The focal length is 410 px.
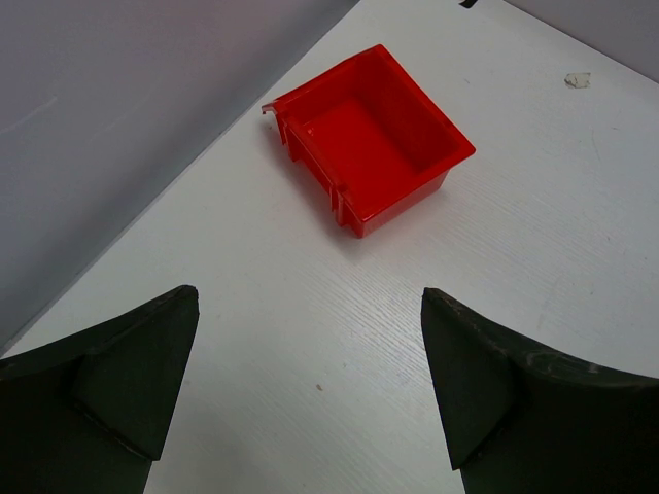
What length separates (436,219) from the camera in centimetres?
40.7

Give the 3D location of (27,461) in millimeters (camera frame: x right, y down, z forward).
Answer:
(-50, 36, 68)

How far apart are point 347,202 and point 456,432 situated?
24.3 centimetres

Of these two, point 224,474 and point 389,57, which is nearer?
point 224,474

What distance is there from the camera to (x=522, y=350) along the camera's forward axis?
85 millimetres

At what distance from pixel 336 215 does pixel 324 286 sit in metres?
0.069

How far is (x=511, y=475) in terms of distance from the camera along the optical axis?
0.257 ft

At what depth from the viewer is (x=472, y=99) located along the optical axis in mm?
449

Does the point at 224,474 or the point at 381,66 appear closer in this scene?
the point at 224,474

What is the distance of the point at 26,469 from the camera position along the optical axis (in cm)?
6.8

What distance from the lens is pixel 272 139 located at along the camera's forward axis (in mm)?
443

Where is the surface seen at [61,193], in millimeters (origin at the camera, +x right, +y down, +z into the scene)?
(-244, -53, 374)

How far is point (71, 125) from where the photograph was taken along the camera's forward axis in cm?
34.1

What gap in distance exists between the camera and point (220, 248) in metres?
0.406

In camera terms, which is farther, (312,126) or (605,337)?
(312,126)

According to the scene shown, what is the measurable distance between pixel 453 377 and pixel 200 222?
351 mm

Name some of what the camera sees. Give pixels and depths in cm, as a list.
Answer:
- red bin (371, 134): 43.6 cm

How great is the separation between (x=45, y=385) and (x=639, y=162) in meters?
0.530
